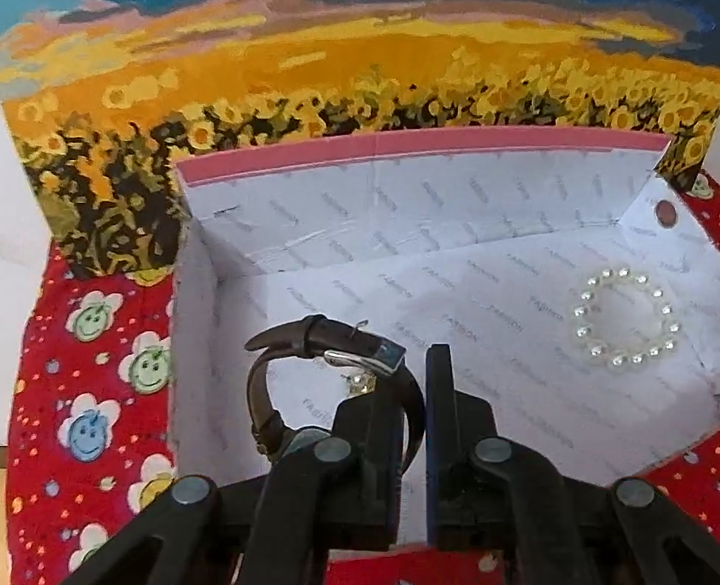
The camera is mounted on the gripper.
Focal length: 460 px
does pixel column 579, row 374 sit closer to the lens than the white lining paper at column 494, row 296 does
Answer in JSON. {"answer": true}
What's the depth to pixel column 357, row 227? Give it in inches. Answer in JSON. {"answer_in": 9.8}
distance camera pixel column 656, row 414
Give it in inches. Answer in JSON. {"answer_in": 7.7}
